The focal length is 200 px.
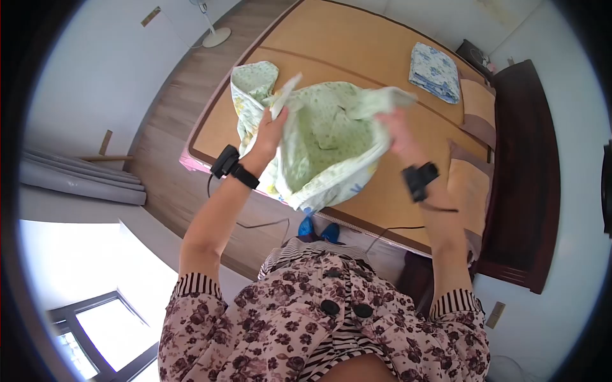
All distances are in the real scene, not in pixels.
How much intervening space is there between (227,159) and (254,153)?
0.187ft

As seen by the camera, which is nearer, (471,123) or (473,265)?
(473,265)

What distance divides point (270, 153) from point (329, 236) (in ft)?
3.585

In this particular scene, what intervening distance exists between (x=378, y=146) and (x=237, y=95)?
3.180 ft

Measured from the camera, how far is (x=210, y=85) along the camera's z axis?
1775 mm

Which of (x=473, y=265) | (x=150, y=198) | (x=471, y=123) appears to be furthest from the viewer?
(x=150, y=198)

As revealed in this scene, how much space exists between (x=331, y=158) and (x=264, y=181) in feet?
1.178

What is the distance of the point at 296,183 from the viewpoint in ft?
2.480

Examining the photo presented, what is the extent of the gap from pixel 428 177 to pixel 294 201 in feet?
1.745

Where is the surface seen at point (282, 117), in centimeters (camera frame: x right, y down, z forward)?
(-7.4, -14.8, 38.0)

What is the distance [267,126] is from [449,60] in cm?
152.4

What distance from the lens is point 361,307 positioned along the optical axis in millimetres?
221

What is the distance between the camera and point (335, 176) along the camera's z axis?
600 mm

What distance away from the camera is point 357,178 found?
63.9 cm

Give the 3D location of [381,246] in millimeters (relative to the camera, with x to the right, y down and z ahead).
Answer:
(493, 446, 1439)

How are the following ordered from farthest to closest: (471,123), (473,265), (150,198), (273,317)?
(150,198)
(471,123)
(473,265)
(273,317)

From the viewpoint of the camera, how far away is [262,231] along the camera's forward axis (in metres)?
1.405

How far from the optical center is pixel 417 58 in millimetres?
1019

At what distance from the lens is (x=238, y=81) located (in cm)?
107.0

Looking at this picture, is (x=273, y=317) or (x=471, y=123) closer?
(x=273, y=317)

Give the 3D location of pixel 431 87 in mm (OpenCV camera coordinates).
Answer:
(768, -693, 1042)

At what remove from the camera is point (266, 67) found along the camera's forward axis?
1.046 meters

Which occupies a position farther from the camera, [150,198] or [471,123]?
[150,198]
